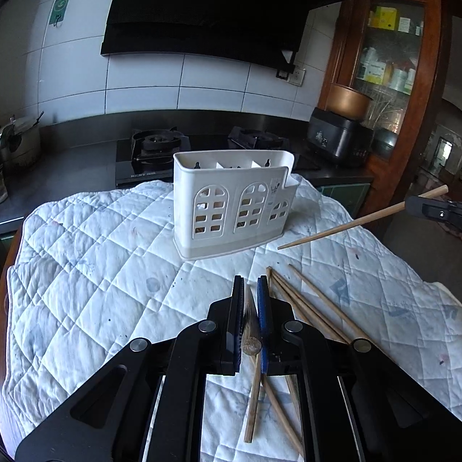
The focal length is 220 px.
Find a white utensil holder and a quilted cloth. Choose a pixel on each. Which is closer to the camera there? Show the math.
White utensil holder: at (231, 206), depth ≈ 29.4 cm
Quilted cloth: at (105, 274), depth ≈ 25.8 cm
Comparison: 25.8 < 29.4
Closer: quilted cloth
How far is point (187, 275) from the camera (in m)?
0.293
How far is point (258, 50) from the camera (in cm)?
78.7
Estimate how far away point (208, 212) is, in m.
0.283
